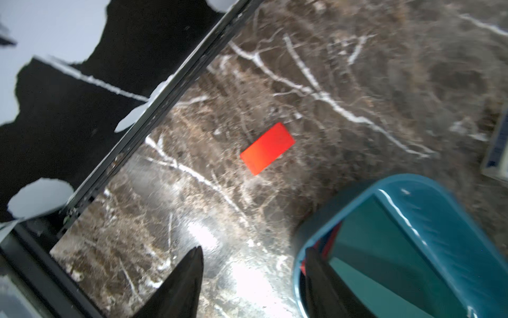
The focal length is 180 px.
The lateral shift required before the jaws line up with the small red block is 2.0 cm to the right.
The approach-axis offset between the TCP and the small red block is 11.9 cm.
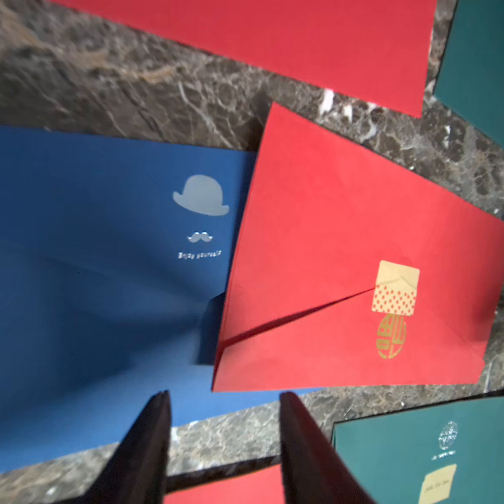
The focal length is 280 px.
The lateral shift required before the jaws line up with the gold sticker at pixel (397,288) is 10.1 cm to the right.
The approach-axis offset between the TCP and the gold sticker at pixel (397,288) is 7.0 cm.
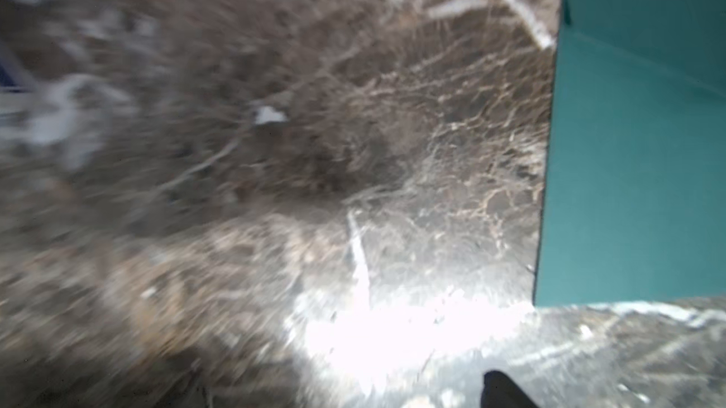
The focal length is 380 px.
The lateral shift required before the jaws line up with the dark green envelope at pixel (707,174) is 14.1 cm to the right.
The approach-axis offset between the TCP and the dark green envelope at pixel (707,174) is 6.4 cm.
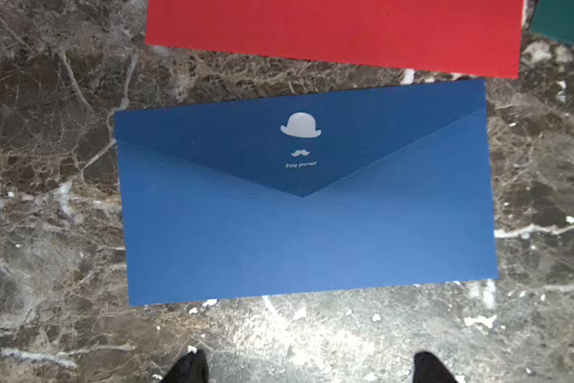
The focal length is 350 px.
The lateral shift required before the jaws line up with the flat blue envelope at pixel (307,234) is 0.4 cm to the right.
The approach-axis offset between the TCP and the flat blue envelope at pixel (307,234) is 10.7 cm.
